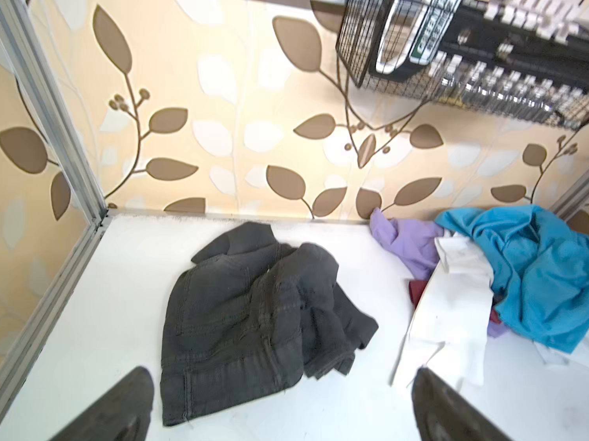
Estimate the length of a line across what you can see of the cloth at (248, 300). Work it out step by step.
Actual size: about 28.3 cm
Opposite edges: (228, 231), (275, 392)
Apparent size = sqrt((275 - 228)^2 + (392 - 231)^2) = 168 px
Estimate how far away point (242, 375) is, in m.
0.35
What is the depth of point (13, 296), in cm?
40.3
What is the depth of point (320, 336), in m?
0.40
